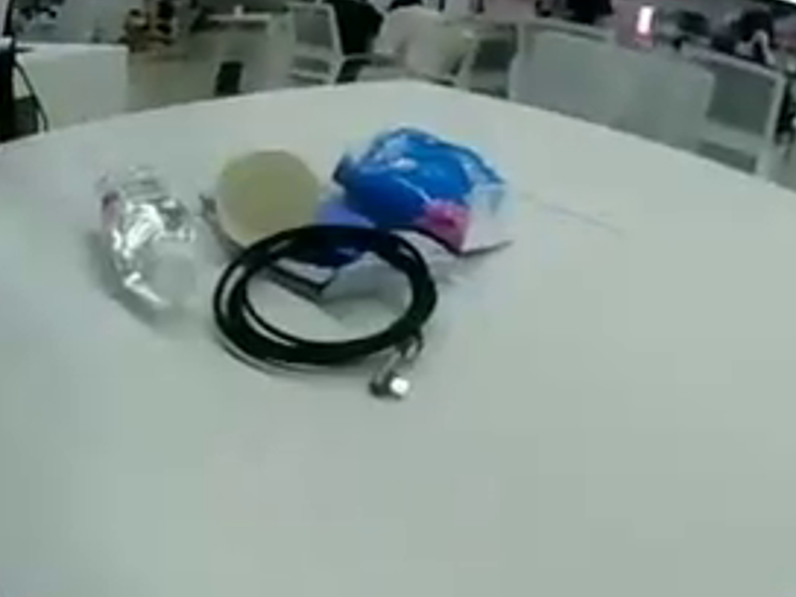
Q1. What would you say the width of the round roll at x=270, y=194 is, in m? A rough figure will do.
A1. 0.07 metres

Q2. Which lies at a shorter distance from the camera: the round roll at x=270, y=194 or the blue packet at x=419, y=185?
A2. the round roll

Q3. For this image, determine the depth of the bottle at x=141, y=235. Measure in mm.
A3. 349 millimetres

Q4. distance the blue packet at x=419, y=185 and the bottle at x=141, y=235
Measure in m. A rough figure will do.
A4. 0.21 metres

